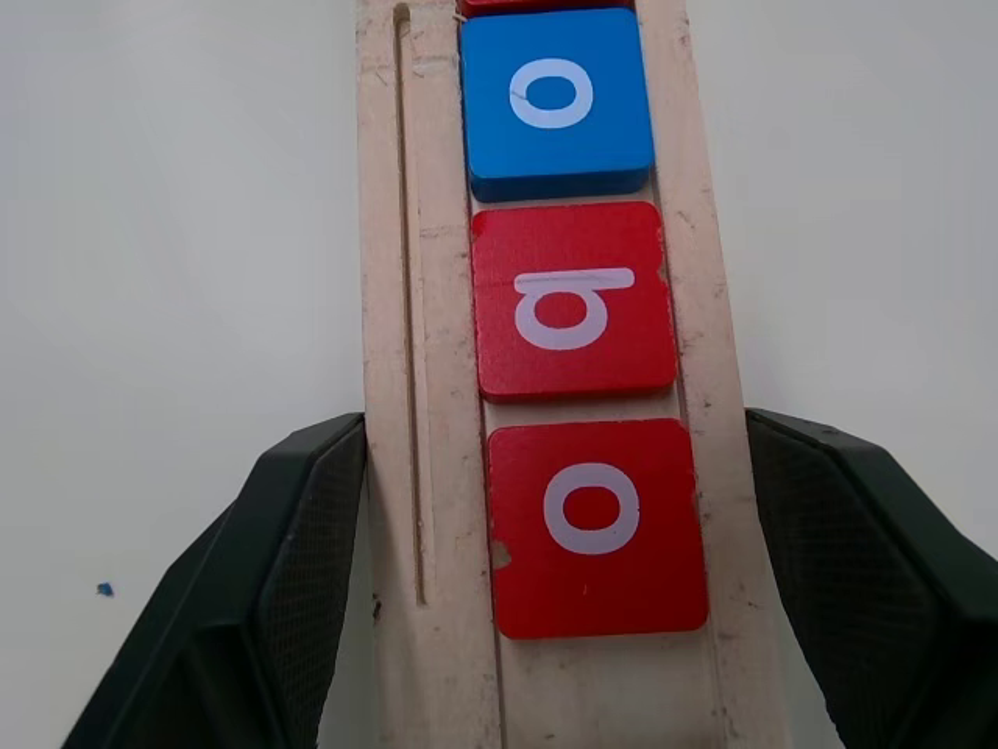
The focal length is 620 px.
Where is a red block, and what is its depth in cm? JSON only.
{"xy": [598, 550], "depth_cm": 8.7}
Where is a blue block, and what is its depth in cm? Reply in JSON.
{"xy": [555, 94], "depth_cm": 10.2}
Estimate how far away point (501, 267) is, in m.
0.10
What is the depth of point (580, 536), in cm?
8.7
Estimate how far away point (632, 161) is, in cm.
10.0
